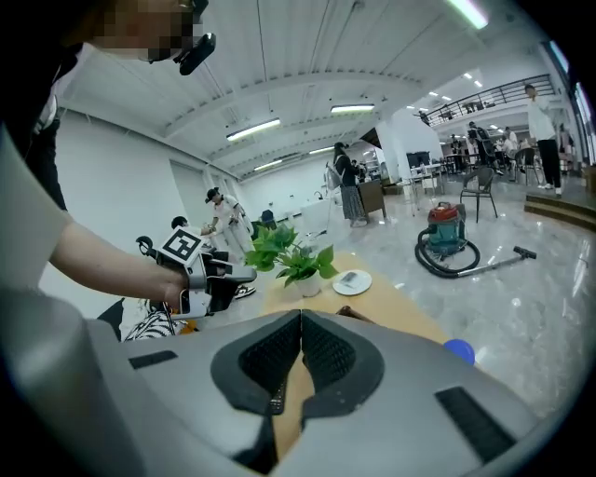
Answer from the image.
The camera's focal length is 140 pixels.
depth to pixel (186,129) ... 185.8 cm.
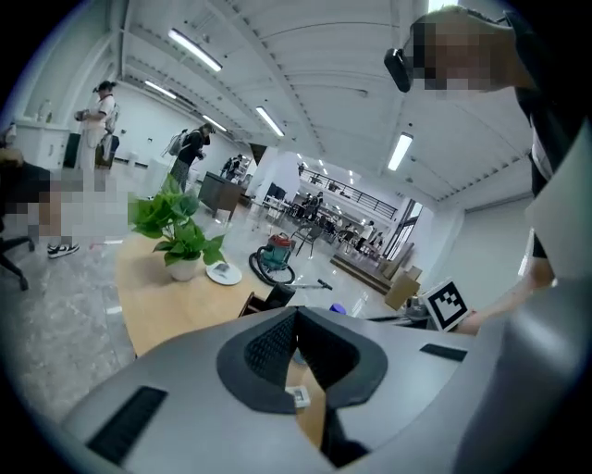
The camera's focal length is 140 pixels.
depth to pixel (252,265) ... 159.9 cm.
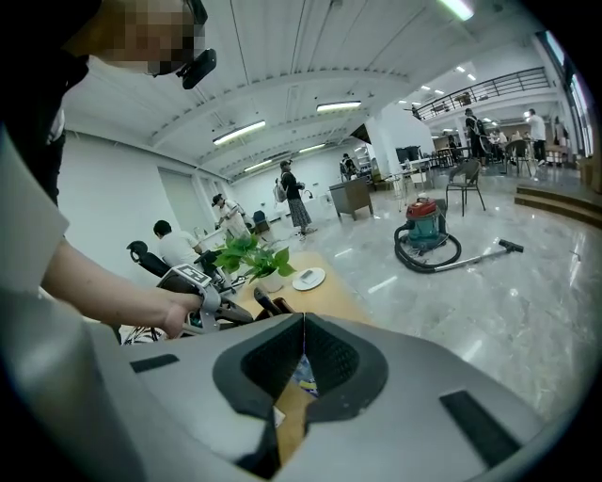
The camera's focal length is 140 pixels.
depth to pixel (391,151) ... 361.2 cm.
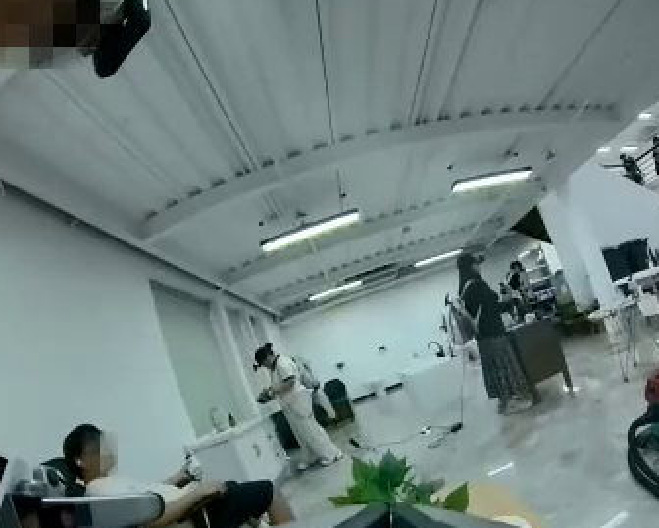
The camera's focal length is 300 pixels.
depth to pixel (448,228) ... 488.5 cm.
